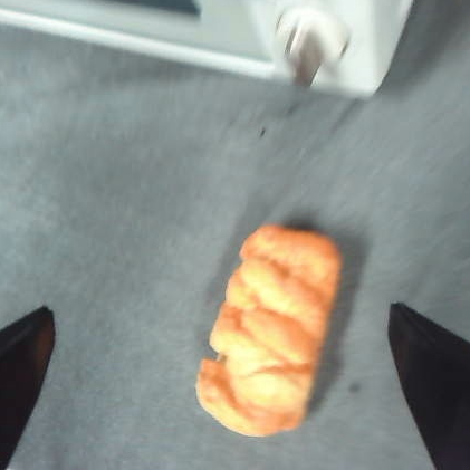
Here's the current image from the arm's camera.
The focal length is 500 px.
how long the golden-orange bread at (x=268, y=335) is?
[A] 10.8 cm [B] 3.0 cm [C] 5.6 cm [D] 20.5 cm
=> [A] 10.8 cm
Judging by the image, how wide do you think the golden-orange bread at (x=268, y=335) is?
[A] 5.6 cm [B] 2.6 cm [C] 1.2 cm [D] 12.0 cm
=> [A] 5.6 cm
what depth is the golden-orange bread at (x=268, y=335) at
[A] 12.1 cm [B] 25.2 cm
=> [B] 25.2 cm
